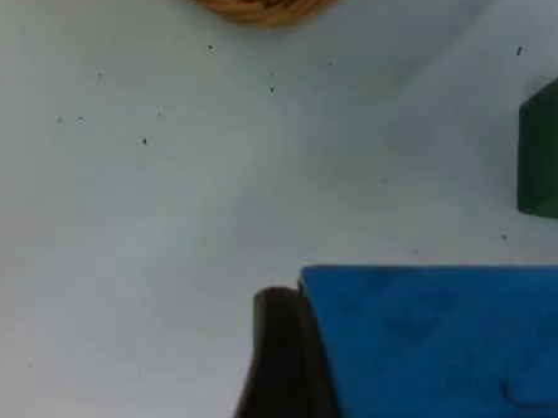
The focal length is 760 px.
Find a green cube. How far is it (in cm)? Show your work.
Position in the image: (549, 115)
Edge pixels: (548, 84), (548, 217)
Span in the image = 217 - 84 = 133 px
Real span: about 5.4 cm
Distance from the camera = focal length * real span / span in the image = 760 * 5.4 / 133 = 30.9 cm
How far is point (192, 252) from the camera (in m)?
0.318
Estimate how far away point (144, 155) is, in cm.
33.1
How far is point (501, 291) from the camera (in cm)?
11.3
